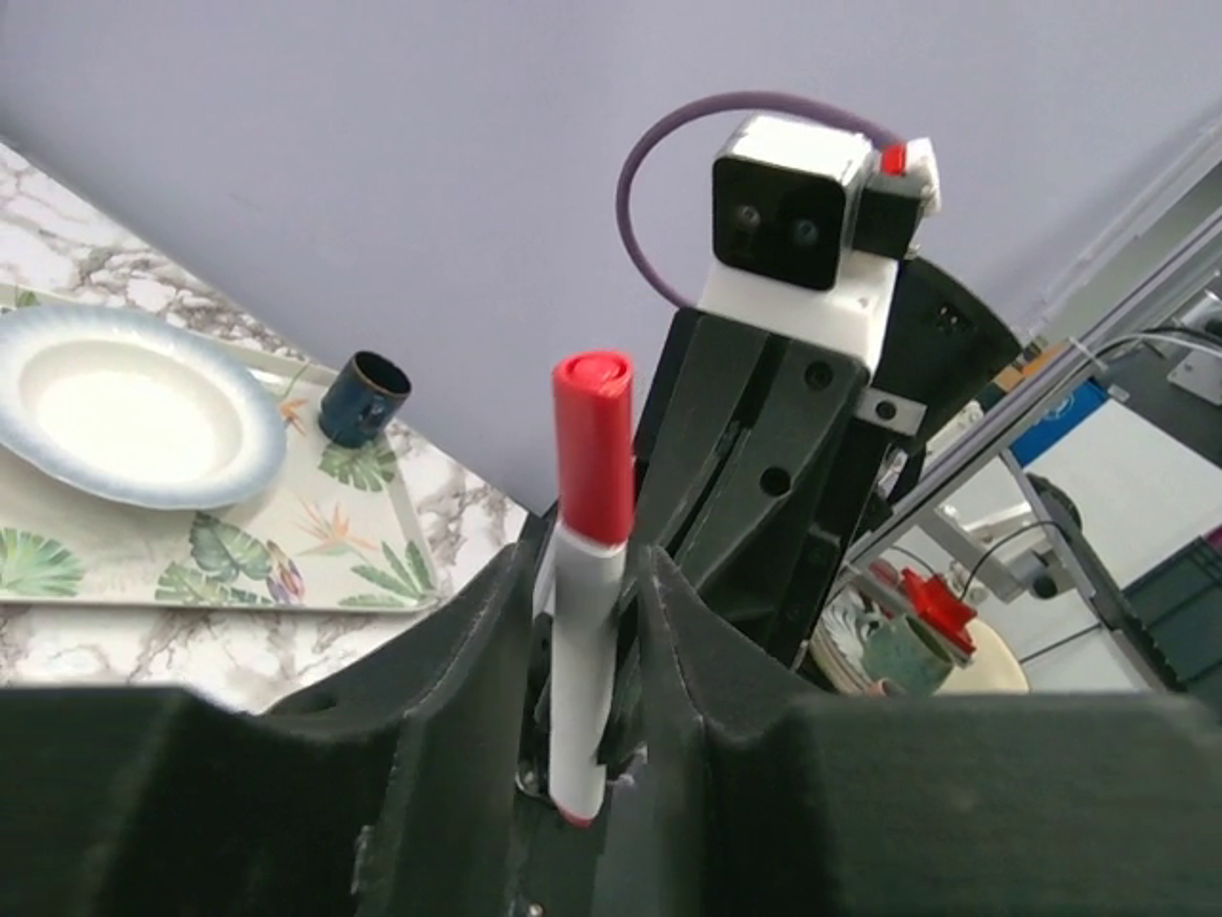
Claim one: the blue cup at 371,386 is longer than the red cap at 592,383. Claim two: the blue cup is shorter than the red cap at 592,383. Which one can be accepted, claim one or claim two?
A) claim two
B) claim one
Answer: B)
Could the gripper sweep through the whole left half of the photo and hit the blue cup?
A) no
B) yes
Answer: B)
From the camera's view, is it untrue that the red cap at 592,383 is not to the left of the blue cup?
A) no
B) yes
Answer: A)
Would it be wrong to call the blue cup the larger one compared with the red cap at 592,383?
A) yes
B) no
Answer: B)
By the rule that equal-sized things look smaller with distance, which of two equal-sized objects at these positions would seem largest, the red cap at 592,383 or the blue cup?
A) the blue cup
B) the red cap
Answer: B)
